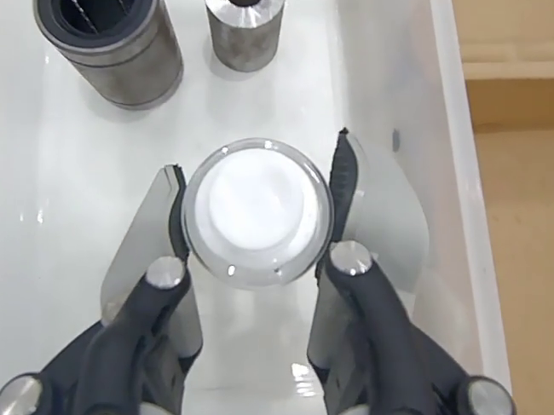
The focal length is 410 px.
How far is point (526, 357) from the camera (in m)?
0.211
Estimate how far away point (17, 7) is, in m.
0.232
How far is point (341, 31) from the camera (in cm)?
23.9
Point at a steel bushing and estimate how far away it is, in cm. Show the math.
Location: (243, 20)
Opposite edges: (206, 13), (282, 13)
Size in the image = 282 - 206 = 76 px
Physical size ~ 3.5 cm
Depth = focal length * physical size / size in the image = 410 * 3.5 / 76 = 18.9 cm
